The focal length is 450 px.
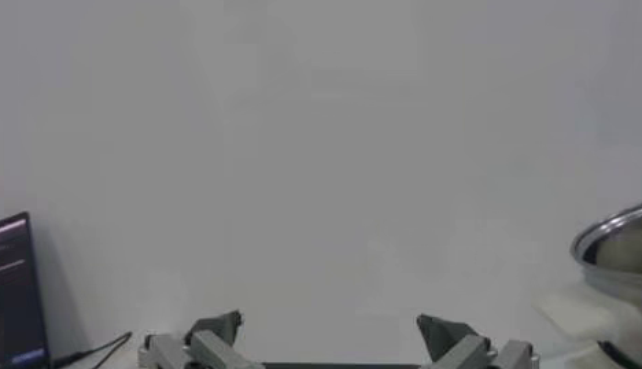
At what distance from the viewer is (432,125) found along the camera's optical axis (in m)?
0.657

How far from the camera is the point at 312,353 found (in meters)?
0.679

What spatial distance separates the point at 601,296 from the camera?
12.83 inches

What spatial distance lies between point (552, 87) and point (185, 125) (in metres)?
0.537

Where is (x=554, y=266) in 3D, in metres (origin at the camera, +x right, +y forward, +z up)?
(0.331, 0.637, -0.117)

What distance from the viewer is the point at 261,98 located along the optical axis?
69.1cm

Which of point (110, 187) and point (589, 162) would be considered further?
point (110, 187)

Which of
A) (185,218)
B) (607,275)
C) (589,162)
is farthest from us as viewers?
(185,218)

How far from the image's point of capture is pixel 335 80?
26.63 inches

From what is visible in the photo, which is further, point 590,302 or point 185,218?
point 185,218

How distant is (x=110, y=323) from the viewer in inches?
28.34

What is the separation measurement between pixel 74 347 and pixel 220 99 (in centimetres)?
47.6

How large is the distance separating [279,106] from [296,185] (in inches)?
4.82

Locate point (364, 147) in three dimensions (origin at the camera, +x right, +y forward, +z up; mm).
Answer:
(63, 671, 54)

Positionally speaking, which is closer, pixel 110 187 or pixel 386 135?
pixel 386 135

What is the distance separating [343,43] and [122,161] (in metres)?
0.392

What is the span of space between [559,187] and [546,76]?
15.5cm

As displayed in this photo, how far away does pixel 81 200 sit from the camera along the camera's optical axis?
72.8 cm

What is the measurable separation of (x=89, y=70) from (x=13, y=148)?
190 mm

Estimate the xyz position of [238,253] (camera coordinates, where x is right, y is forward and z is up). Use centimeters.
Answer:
(-12.9, 69.4, -10.7)

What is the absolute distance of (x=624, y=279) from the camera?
300 millimetres

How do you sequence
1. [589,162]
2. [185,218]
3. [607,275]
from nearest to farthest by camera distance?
[607,275] < [589,162] < [185,218]

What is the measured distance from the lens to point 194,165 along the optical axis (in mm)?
704
